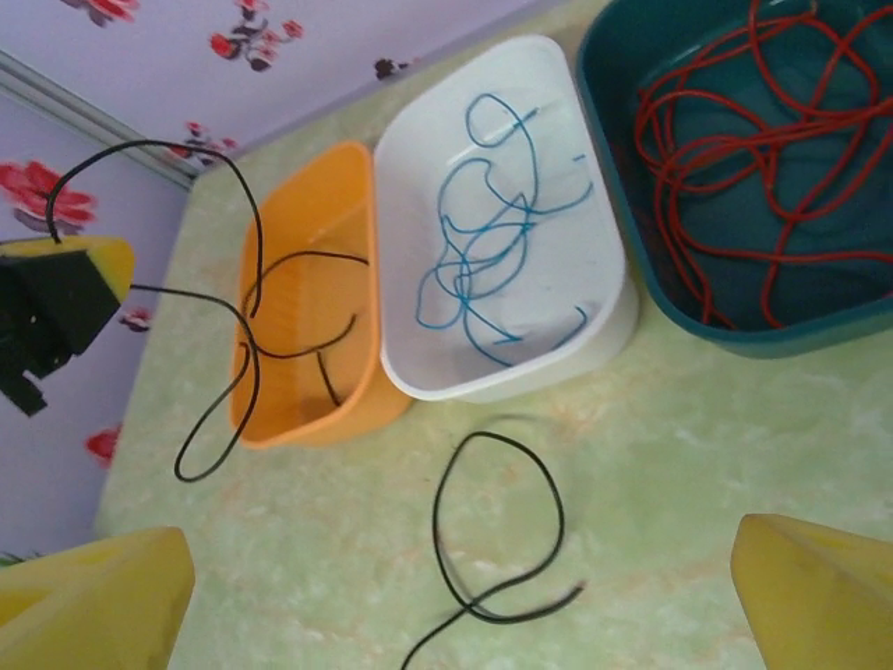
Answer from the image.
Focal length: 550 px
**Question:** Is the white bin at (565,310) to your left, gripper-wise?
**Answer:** No

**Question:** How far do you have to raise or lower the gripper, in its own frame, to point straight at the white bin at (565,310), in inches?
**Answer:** Down by 2.4 in

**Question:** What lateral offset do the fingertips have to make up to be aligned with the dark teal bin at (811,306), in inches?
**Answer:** Right by 7.1 in

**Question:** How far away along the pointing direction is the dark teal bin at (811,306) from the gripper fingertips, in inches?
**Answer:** 7.3 in

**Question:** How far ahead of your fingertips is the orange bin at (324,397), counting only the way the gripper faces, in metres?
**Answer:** 0.326 m

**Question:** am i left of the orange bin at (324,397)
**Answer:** No

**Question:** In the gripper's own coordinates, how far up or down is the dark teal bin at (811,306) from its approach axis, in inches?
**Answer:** Down by 1.1 in

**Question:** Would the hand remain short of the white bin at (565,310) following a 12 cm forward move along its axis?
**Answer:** Yes

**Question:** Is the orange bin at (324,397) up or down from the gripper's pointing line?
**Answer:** Down

